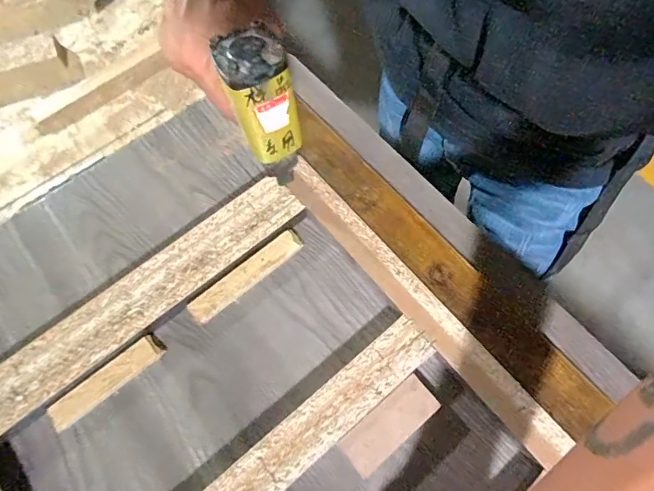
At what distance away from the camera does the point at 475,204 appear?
54.5 cm

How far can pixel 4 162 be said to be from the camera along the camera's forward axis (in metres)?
0.450

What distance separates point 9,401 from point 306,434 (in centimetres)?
22.9

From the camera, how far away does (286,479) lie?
1.016ft

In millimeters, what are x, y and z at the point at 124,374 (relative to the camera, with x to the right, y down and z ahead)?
(-165, 105, 350)

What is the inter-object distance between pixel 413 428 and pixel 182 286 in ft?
0.717

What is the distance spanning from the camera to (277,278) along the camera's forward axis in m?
0.382

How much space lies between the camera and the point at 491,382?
33.3 cm

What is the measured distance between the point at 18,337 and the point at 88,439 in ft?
0.355

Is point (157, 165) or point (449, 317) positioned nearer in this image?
point (449, 317)

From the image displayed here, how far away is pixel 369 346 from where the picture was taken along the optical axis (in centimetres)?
34.7

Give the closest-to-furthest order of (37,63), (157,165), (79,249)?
(79,249)
(157,165)
(37,63)

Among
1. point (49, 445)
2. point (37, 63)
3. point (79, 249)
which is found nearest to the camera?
point (49, 445)

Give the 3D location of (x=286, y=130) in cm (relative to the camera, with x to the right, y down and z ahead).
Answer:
(-3.0, -8.6, 32.3)

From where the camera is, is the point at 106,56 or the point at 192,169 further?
the point at 106,56

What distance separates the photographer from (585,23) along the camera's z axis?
0.861 feet

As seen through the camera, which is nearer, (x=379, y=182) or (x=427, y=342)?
(x=427, y=342)

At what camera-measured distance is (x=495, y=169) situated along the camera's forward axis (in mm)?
488

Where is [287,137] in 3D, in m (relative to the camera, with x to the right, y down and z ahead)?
(-0.031, -0.083, 0.329)

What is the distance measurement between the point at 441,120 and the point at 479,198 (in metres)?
0.114

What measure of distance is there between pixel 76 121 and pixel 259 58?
1.015ft

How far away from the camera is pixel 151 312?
0.356 m

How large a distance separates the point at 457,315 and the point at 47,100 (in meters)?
0.491
